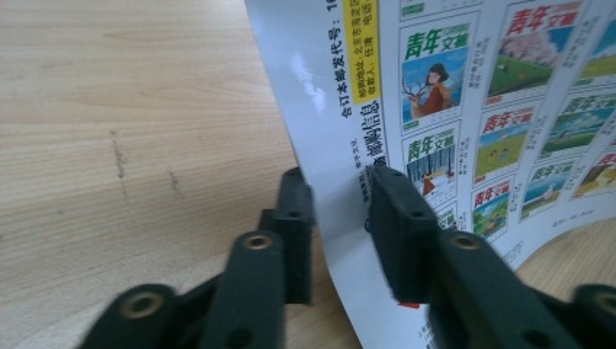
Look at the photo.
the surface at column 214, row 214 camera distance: 5.8 inches
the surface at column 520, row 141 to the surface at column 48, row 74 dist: 9.6 inches
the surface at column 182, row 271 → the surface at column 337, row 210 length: 2.9 inches
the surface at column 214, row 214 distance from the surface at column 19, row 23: 6.5 inches
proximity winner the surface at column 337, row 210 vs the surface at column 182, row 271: the surface at column 337, row 210
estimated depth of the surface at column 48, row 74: 6.5 inches
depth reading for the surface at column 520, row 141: 6.0 inches
